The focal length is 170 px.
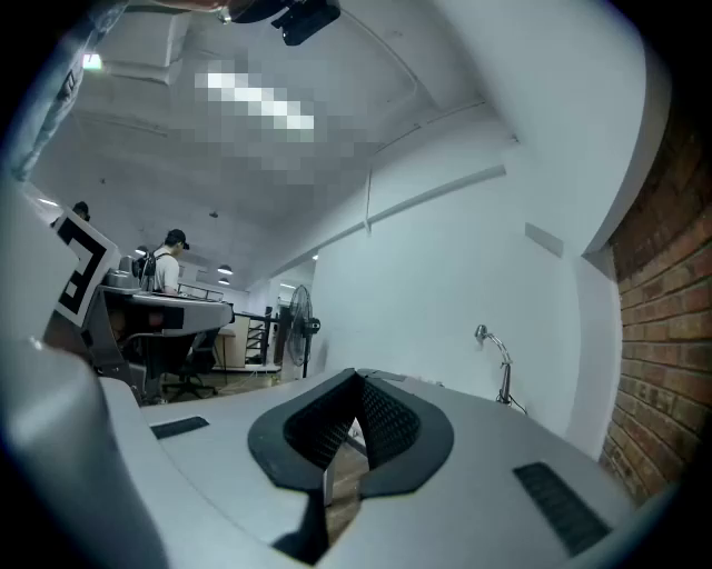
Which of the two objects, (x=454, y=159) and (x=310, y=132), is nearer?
(x=454, y=159)

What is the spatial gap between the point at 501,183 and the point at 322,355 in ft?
7.071

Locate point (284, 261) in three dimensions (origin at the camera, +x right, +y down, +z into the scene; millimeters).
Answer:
(-1499, -478, 3303)

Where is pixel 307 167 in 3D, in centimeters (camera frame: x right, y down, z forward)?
(-74.6, -178.8, 219.8)

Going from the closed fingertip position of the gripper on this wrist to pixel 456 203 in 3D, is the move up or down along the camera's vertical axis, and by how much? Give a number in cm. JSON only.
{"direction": "up", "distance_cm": 62.3}

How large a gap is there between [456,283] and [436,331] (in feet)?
1.027

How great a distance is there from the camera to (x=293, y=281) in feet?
14.077

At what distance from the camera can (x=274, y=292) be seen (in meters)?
4.328

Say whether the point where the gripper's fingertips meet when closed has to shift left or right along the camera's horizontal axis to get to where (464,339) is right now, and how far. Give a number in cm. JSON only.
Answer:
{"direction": "right", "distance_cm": 60.2}

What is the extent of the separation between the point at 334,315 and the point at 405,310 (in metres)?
0.830

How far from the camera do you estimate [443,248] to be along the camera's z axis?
103.7 centimetres

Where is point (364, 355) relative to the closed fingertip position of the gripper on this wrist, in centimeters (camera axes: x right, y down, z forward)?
(6.8, 51.9, 120.1)

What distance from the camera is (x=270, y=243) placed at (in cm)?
444.0

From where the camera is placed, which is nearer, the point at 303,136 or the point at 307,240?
the point at 303,136

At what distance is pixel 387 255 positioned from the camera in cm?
139.0

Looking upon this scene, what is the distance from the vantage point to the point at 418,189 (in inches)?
47.96

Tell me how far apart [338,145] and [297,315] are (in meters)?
2.187

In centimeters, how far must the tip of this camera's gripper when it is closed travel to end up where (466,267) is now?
104.4

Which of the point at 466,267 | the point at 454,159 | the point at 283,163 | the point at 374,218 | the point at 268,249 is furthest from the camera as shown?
the point at 268,249

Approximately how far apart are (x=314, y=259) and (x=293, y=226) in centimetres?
123.0

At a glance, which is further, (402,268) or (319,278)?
(319,278)

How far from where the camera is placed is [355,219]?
5.758 ft

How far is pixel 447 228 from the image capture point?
103.9cm

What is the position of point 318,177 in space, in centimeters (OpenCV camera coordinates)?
(-61.0, -172.8, 239.7)

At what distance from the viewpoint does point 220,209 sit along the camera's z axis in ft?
9.332

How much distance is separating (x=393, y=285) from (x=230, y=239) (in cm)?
494.2

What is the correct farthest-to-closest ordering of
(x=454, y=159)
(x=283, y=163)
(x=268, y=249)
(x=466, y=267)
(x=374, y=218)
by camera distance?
(x=268, y=249), (x=283, y=163), (x=374, y=218), (x=454, y=159), (x=466, y=267)
